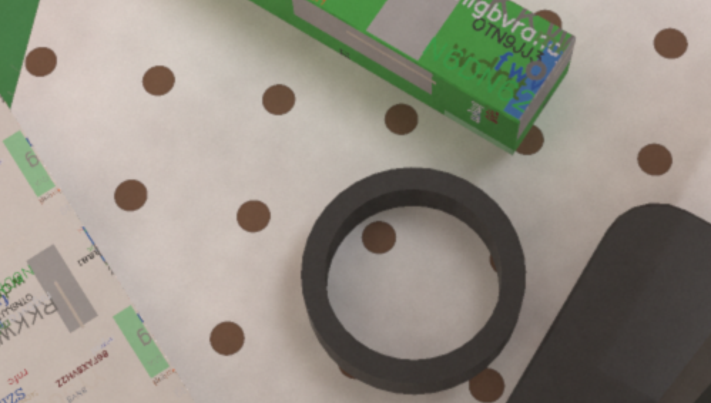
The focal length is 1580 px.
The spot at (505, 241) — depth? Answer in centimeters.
Somewhere near 68.6 centimetres.
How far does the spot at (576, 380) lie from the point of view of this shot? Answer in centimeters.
Roughly 68.0 centimetres from the viewpoint.
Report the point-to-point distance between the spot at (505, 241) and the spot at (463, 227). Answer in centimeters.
approx 3.2 centimetres
